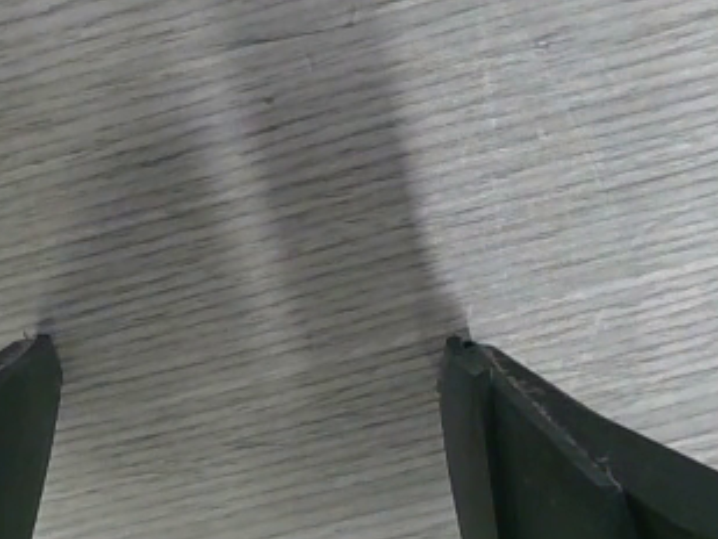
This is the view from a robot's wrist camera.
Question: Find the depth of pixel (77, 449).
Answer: approximately 0.152 m

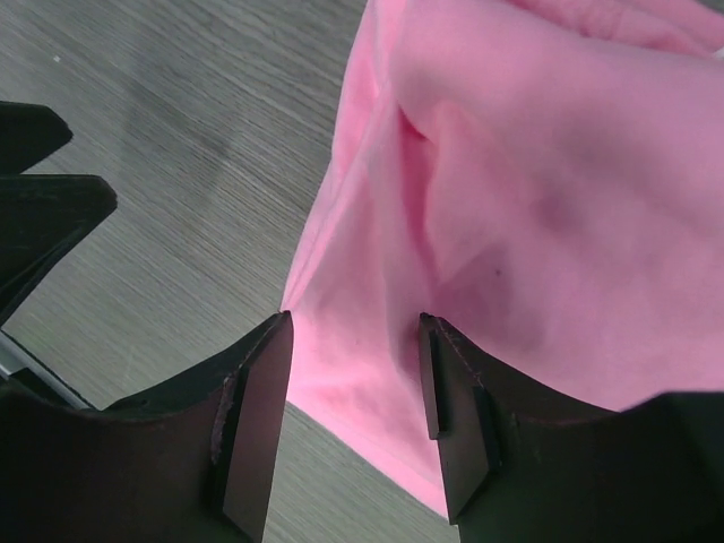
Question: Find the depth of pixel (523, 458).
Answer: approximately 0.058 m

